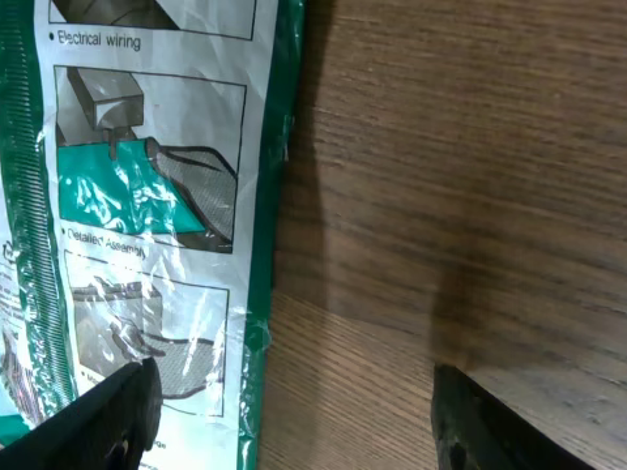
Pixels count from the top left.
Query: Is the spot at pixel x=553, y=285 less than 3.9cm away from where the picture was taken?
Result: no
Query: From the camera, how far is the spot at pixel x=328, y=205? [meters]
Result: Looks like 0.105m.
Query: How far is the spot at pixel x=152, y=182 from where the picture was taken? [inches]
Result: I'd estimate 3.8in.
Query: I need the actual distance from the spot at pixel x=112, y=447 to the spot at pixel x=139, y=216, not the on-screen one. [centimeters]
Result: Looks like 5.1cm.
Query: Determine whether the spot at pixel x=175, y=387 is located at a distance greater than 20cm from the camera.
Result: no
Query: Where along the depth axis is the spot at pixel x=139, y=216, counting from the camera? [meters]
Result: The depth is 0.101m.
